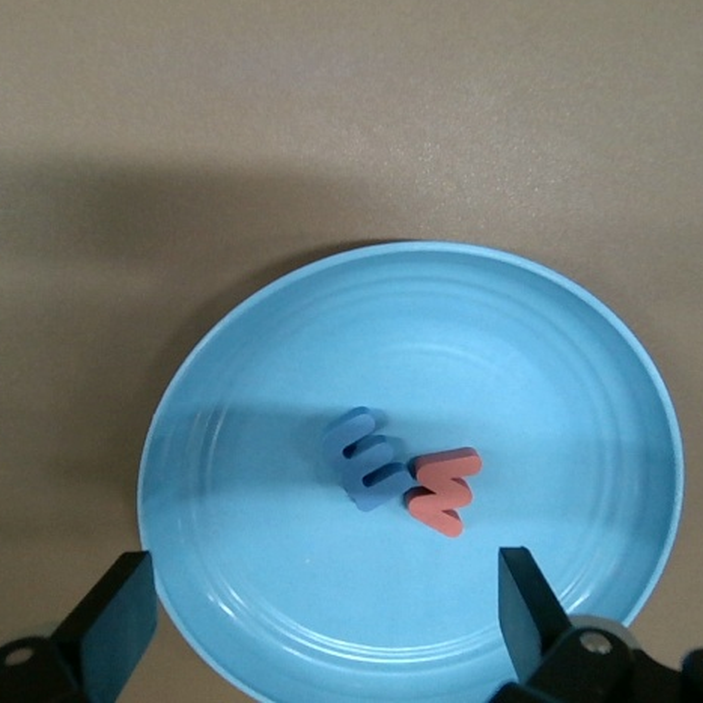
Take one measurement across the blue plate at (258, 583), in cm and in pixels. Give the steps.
Real span ≈ 19.2 cm
Edges: (140, 472), (684, 472)
Apparent span = 684 − 140 = 544 px
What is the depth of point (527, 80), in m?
0.20
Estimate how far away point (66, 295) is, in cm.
20.6
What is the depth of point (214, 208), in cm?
20.2
